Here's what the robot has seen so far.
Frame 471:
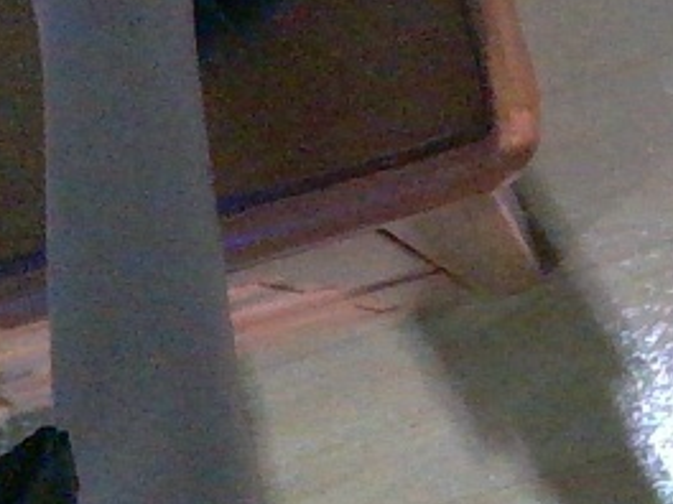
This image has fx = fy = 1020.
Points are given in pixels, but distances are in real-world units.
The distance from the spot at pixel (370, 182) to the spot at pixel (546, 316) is 466 millimetres.
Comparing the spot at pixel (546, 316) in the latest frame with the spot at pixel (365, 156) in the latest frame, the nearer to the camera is the spot at pixel (365, 156) in the latest frame.
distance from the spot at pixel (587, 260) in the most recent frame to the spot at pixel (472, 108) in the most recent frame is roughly 467 millimetres
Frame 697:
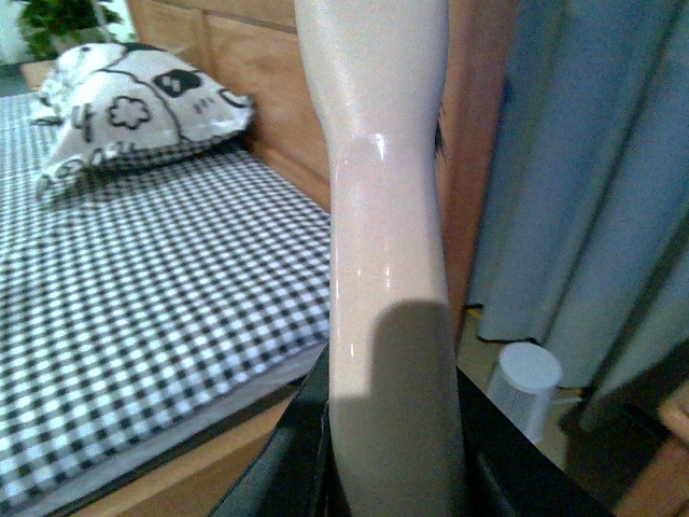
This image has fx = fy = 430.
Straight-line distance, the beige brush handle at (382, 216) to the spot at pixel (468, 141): 412 millimetres.
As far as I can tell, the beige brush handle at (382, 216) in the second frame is 82 millimetres from the camera.
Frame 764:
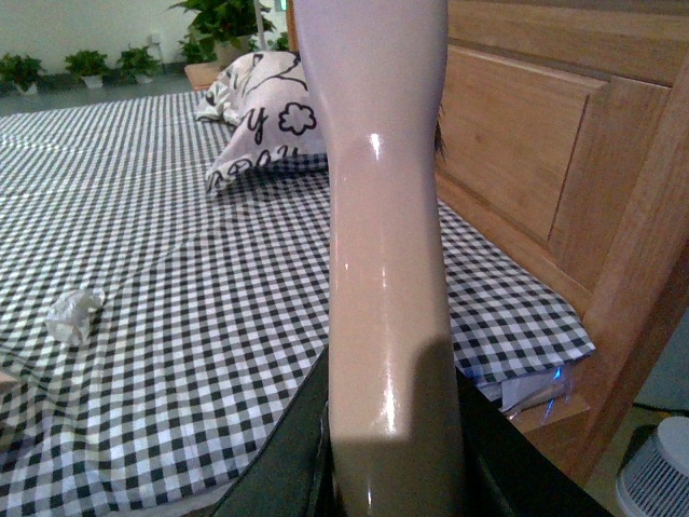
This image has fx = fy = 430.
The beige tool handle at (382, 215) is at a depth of 83 millimetres.
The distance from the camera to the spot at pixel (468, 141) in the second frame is 456 millimetres.
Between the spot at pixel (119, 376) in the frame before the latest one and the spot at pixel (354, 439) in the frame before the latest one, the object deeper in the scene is the spot at pixel (119, 376) in the frame before the latest one.
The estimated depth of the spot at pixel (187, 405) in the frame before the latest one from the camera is 431 millimetres.
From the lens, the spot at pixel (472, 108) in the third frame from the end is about 197 millimetres away.
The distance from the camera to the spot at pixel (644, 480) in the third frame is 765 millimetres.
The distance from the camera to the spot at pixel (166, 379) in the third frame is 445 millimetres.
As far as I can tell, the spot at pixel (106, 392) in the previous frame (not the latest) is 431 millimetres from the camera.
